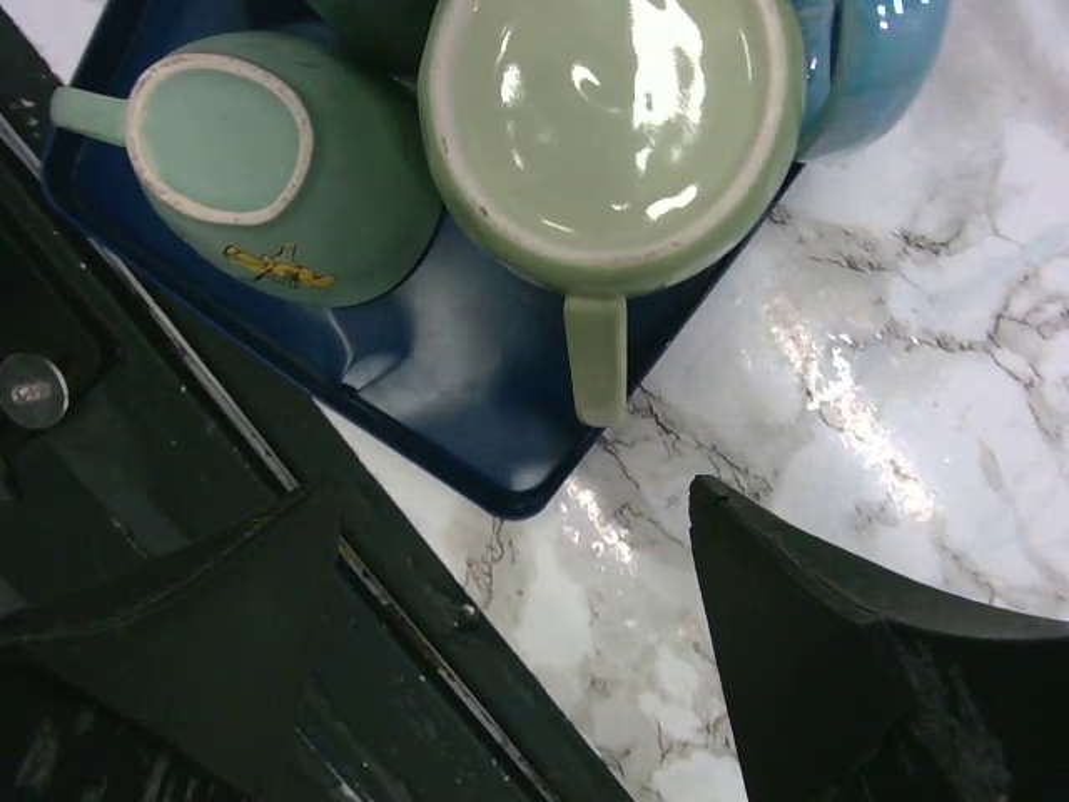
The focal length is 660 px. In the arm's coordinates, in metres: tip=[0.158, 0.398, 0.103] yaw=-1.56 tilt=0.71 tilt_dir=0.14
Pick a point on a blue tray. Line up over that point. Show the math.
Blue tray: pixel (446, 366)
Going straight down, the gripper lands at: (548, 418)
Gap right in the image: about -0.037 m
Gap up in the image: about 0.018 m
Image right, in the arm's axes = (cos(yaw), sin(yaw)) = (cos(-1.56), sin(-1.56)) = (0.011, -1.000)
Image up, in the arm's axes = (-sin(yaw), cos(yaw)) = (1.000, 0.011)
Move = gap right * image right + gap up * image up = -0.037 * (0.011, -1.000) + 0.018 * (1.000, 0.011) = (0.018, 0.037) m
Goal = tip + move = (0.158, 0.398) + (0.018, 0.037) = (0.176, 0.435) m
Distance to move = sqrt(0.018^2 + 0.037^2) = 0.041 m
Lined up before the move (within 0.02 m)? 0.041 >= 0.02, so no
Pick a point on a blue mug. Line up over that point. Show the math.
Blue mug: pixel (871, 49)
Going straight down, the gripper lands at: (548, 418)
Gap right in the image: about 0.071 m
Gap up in the image: about 0.090 m
Image right, in the arm's axes = (cos(yaw), sin(yaw)) = (cos(-1.56), sin(-1.56)) = (0.011, -1.000)
Image up, in the arm's axes = (-sin(yaw), cos(yaw)) = (1.000, 0.011)
Move = gap right * image right + gap up * image up = 0.071 * (0.011, -1.000) + 0.090 * (1.000, 0.011) = (0.091, -0.070) m
Goal = tip + move = (0.158, 0.398) + (0.091, -0.070) = (0.249, 0.328) m
Distance to move = sqrt(0.091^2 + (-0.070)^2) = 0.115 m
Lined up before the move (within 0.02 m)? 0.115 >= 0.02, so no
